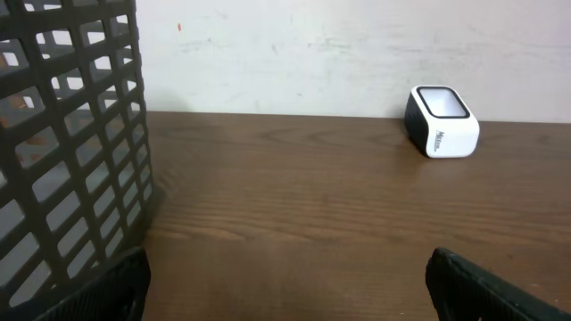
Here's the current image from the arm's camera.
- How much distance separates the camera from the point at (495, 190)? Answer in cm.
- 41.0 cm
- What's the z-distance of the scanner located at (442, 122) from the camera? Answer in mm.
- 458 mm
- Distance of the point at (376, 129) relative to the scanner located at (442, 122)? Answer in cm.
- 13.1 cm
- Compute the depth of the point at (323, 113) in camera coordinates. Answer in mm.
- 625 mm
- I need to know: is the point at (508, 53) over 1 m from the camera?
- no
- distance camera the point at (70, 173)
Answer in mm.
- 180 mm
